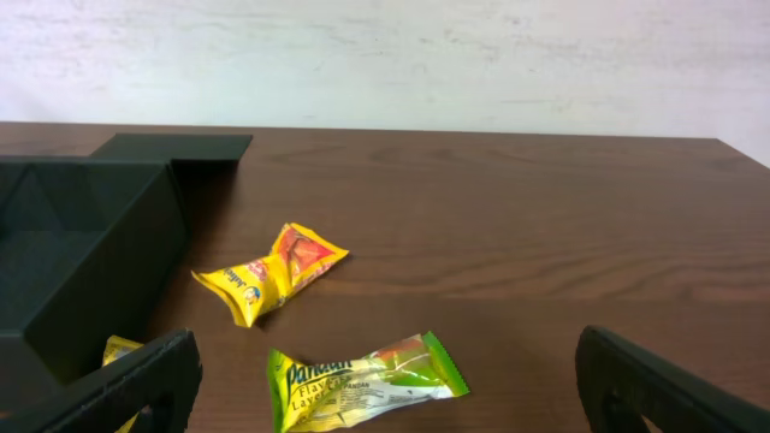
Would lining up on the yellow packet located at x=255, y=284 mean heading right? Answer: No
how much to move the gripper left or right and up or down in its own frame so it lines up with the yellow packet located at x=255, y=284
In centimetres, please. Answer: To center the yellow packet located at x=255, y=284 on the tool axis, the gripper moves 9.4 centimetres to the left and 9.6 centimetres down.
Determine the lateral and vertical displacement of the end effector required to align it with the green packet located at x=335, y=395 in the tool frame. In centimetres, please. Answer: It needs 2.8 centimetres to the left and 12.3 centimetres down.
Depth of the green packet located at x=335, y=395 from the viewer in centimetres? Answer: Looks like 23.2 centimetres.
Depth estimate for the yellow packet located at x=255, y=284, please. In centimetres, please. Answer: About 28.9 centimetres from the camera.
